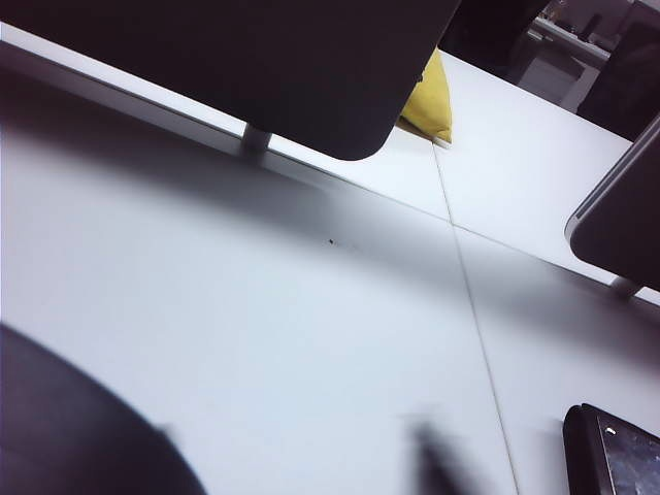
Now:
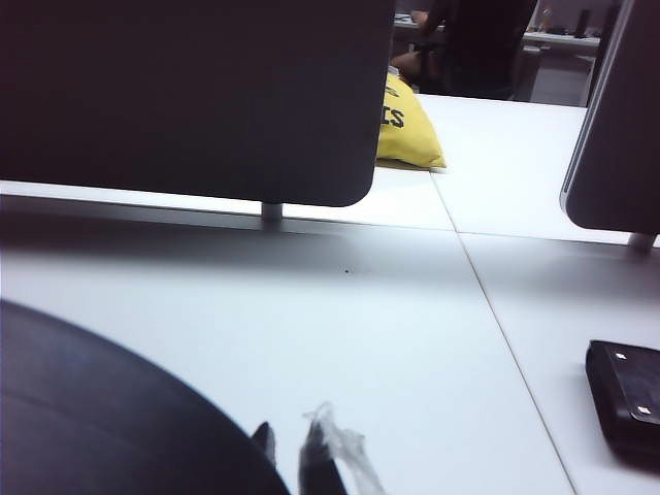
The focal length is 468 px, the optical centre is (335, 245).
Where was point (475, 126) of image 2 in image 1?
[482, 104]
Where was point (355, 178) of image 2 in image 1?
[369, 133]
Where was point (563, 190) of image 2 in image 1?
[575, 215]
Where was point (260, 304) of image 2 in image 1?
[226, 258]
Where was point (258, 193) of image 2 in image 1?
[252, 115]
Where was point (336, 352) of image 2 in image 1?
[307, 346]
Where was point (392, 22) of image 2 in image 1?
out of view
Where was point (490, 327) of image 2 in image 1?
[475, 352]
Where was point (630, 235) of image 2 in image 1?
[616, 278]
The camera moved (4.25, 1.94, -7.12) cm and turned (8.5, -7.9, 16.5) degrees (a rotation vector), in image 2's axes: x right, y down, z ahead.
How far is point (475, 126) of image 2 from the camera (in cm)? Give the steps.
Same point in image 1: (482, 104)
Lens distortion: small
With the camera's turn undone = (482, 104) rotated by (-8.5, 7.9, -16.5) degrees = (510, 126)
Disparity in x = 510 - 475 = 35 px
Pixels from centre = 510 - 335 = 175 px
Depth = (focal length * move right - pixels from centre * move ahead) / disparity = (468 * 4.25 - 175 * (-7.12)) / 35 = (1989 - (-1246)) / 35 = 3235 / 35 = 92.4 cm
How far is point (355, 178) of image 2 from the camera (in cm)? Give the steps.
Same point in image 1: (369, 133)
Lens distortion: small
With the camera's turn undone = (369, 133) rotated by (-8.5, 7.9, -16.5) degrees = (409, 188)
Disparity in x = 409 - 355 = 54 px
Pixels from centre = 409 - 335 = 74 px
Depth = (focal length * move right - pixels from centre * move ahead) / disparity = (468 * 4.25 - 74 * (-7.12)) / 54 = (1989 - (-526.88)) / 54 = 2515.88 / 54 = 46.6 cm
